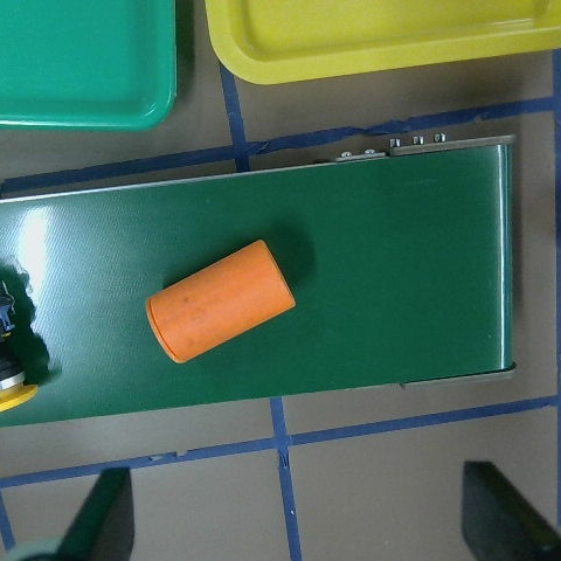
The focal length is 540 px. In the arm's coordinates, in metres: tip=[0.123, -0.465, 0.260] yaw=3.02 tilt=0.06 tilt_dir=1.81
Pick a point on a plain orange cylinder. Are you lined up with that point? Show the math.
Plain orange cylinder: at (242, 291)
Where the gripper would land: (266, 324)
Error right in the picture ≈ -0.015 m
Error up in the picture ≈ 0.023 m
Picture right, in the arm's axes = (cos(yaw), sin(yaw)) = (cos(3.02), sin(3.02)) = (-0.993, 0.121)
Picture up, in the arm's axes = (-sin(yaw), cos(yaw)) = (-0.121, -0.993)
Move = error right * picture right + error up * picture up = -0.015 * (-0.993, 0.121) + 0.023 * (-0.121, -0.993) = (0.012, -0.025) m
New position = tip + move = (0.123, -0.465) + (0.012, -0.025) = (0.135, -0.490) m
Distance to move = sqrt(0.012^2 + (-0.025)^2) = 0.028 m
Lined up (within 0.02 m)? 0.028 >= 0.02, so no
